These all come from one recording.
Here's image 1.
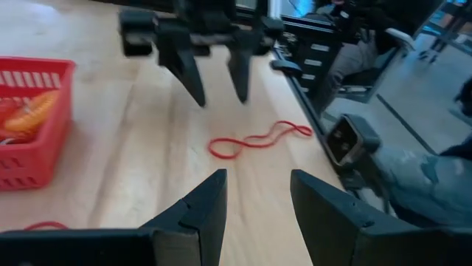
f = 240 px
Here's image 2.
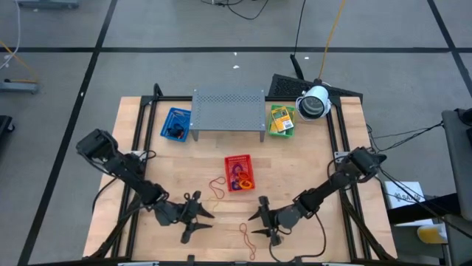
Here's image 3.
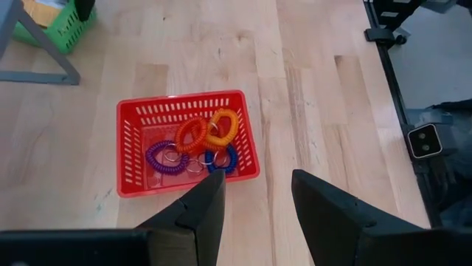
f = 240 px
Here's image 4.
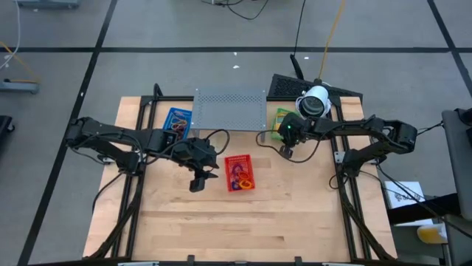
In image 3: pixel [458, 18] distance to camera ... 1801 millimetres
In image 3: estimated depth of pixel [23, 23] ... 231 millimetres
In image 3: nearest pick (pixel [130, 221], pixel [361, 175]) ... pixel [130, 221]
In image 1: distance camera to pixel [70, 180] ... 195 millimetres
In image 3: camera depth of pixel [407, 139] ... 371 millimetres
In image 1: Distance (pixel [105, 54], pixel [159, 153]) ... 216 millimetres
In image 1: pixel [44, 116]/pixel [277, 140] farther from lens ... pixel [277, 140]
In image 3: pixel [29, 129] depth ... 309 millimetres
